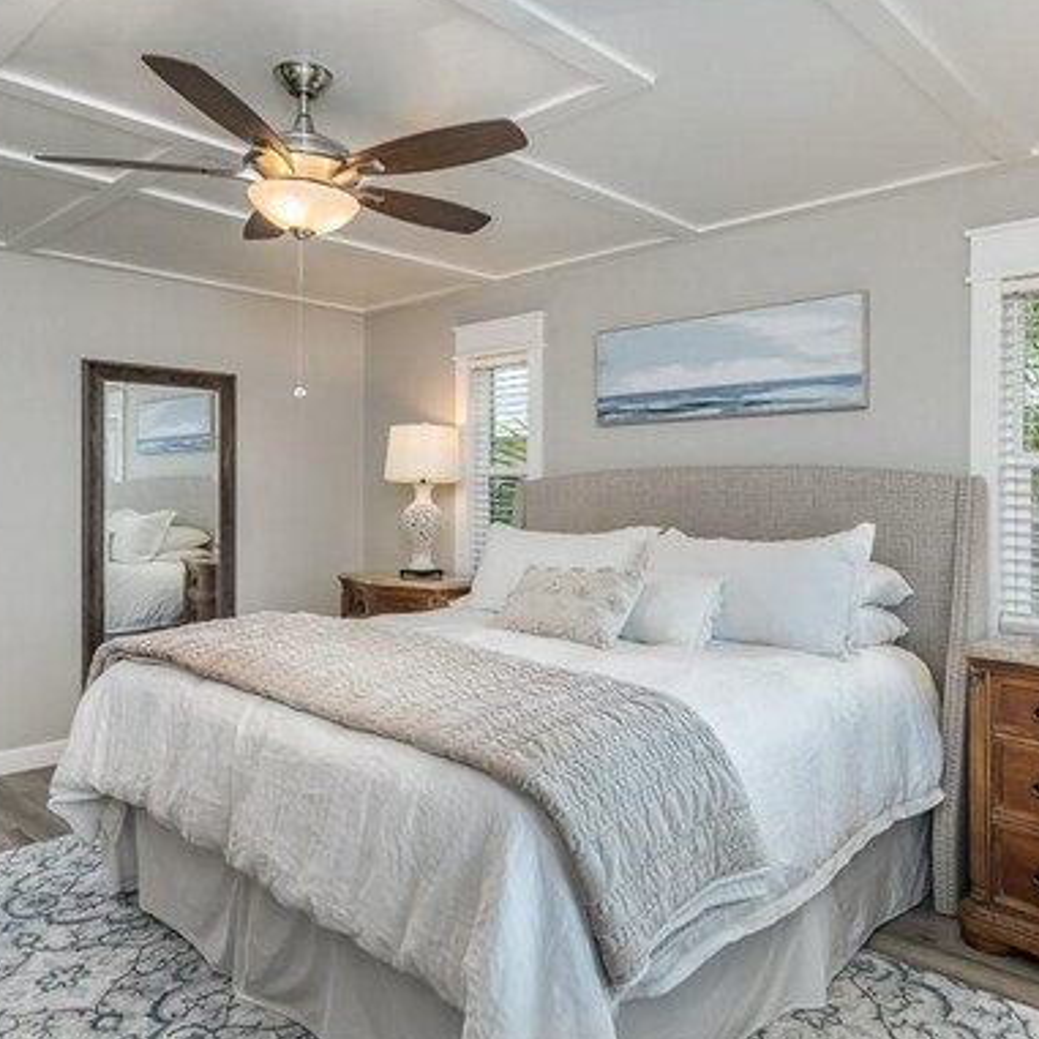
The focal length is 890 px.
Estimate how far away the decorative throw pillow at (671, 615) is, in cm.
308.0
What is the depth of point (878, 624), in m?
3.119
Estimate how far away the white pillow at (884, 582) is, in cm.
317.6
